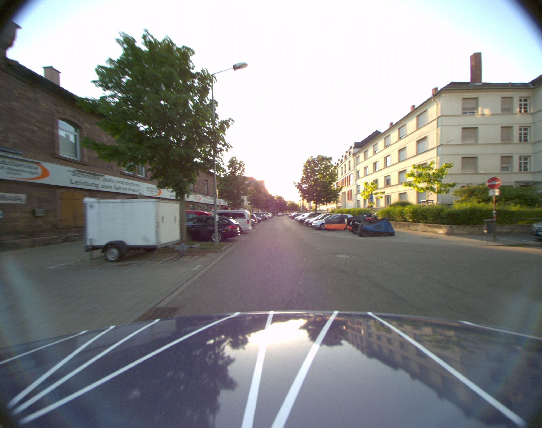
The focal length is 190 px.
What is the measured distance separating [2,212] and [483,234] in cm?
2345

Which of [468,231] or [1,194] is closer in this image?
[1,194]

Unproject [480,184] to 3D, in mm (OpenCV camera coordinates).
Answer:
(18479, -2770, 16920)

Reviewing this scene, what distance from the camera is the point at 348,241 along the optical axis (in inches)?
439

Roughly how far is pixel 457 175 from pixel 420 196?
3.96 metres

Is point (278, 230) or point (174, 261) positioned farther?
point (278, 230)

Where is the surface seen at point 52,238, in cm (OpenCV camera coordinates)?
(-1066, 109, 924)

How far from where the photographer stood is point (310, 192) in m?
24.9

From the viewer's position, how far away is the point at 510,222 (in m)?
11.2

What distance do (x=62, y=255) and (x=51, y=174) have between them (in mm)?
4390

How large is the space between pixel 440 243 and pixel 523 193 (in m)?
10.5

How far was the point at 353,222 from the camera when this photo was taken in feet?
44.0

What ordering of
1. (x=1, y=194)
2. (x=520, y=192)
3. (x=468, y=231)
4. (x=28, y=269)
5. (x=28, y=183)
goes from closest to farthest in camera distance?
(x=28, y=269) < (x=1, y=194) < (x=28, y=183) < (x=468, y=231) < (x=520, y=192)

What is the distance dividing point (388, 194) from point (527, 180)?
41.9 ft

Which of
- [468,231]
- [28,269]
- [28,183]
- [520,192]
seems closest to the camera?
[28,269]

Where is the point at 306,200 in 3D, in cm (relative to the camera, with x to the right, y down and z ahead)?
(508, -238, 2849)

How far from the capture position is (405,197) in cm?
2560

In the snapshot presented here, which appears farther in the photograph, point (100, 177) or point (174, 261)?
point (100, 177)

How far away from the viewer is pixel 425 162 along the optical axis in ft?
71.6

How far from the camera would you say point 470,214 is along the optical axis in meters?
11.1

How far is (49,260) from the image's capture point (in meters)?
6.85

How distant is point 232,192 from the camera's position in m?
19.4

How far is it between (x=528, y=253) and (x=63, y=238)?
67.1 ft
